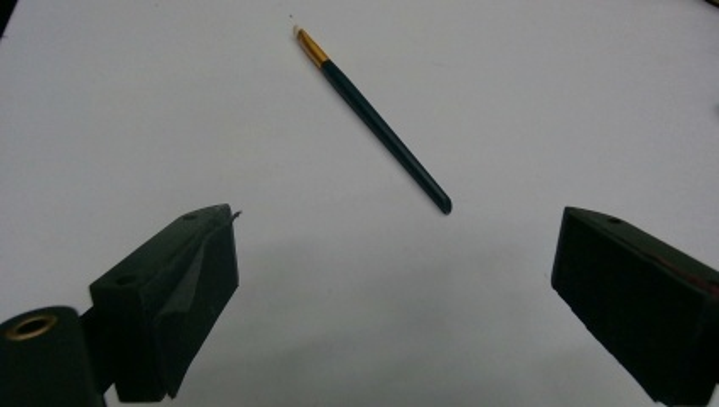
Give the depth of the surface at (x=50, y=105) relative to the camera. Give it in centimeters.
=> ~17.3 centimeters.
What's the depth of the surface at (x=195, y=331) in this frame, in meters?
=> ~0.073 meters.
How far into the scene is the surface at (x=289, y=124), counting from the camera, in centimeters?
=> ~17.4 centimeters.
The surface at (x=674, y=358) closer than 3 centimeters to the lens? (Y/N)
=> N.
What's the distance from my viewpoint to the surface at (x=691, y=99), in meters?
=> ~0.199 meters.
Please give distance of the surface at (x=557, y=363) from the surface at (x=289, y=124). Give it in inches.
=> ~5.6 inches.
